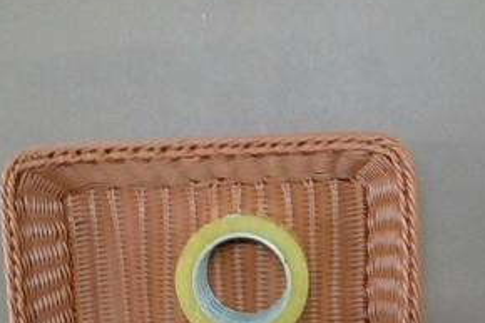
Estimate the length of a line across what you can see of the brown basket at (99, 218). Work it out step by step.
Real size ≈ 33.9 cm
Edge pixels: (8, 292), (419, 277)
Apparent size = √((419 - 8)² + (292 - 277)²) = 411 px
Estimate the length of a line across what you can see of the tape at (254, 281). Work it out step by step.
Real size ≈ 11.5 cm
Edge pixels: (176, 281), (308, 281)
Apparent size = 308 - 176 = 132 px
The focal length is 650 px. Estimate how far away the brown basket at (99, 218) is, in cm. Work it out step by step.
Depth = focal length × real size / apparent size = 650 × 33.9 / 411 = 53.6 cm
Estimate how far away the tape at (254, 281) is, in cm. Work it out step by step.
Depth = focal length × real size / apparent size = 650 × 11.5 / 132 = 56.6 cm
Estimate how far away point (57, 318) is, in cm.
58.5
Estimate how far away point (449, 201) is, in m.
0.572
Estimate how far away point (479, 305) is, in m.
0.579
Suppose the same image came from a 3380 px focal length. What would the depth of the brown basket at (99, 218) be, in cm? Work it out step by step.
Depth = focal length × real size / apparent size = 3380 × 33.9 / 411 = 278.8 cm
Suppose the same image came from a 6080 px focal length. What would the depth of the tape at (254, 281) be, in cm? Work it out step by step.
Depth = focal length × real size / apparent size = 6080 × 11.5 / 132 = 529.7 cm
